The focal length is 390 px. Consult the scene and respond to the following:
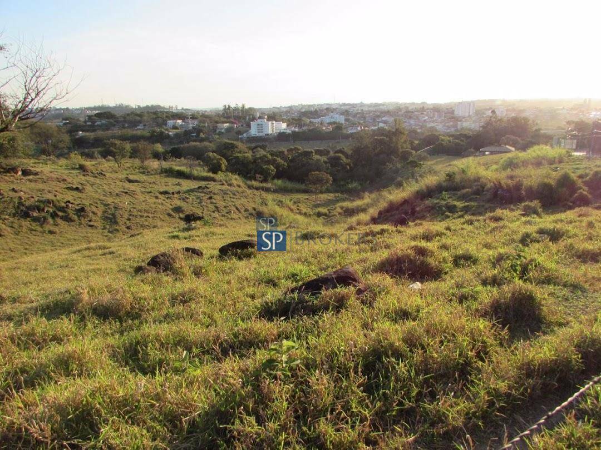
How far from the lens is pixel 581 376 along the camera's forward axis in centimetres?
224

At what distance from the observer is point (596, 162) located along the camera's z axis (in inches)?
460

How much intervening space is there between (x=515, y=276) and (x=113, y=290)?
4.25 metres

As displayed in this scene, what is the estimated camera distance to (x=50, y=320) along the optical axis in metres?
3.83

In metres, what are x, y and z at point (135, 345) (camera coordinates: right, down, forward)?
(-1.27, 0.92, 2.97)

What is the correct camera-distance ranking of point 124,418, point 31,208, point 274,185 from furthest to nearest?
point 274,185, point 31,208, point 124,418

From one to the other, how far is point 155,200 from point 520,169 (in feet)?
47.9

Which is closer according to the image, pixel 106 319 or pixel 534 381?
pixel 534 381

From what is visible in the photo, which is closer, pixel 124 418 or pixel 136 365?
pixel 124 418

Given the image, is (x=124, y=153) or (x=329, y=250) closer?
(x=329, y=250)

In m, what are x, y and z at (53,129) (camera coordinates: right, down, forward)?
(-24.30, -9.38, 38.03)

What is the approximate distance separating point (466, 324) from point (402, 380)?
79 cm

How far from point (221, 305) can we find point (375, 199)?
1574 centimetres

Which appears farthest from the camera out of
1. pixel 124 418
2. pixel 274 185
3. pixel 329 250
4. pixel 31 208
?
pixel 274 185

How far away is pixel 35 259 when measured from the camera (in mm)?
10031

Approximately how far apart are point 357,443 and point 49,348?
8.57ft

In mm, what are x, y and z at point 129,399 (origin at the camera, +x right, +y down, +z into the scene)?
(-917, 938, 2074)

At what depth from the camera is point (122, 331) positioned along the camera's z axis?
3480mm

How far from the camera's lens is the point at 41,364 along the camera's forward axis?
2646 millimetres

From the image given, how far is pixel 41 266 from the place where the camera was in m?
8.41

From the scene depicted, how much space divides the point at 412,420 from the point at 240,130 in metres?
65.4

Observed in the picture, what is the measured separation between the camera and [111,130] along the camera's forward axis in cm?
5409

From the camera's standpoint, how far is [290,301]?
349cm
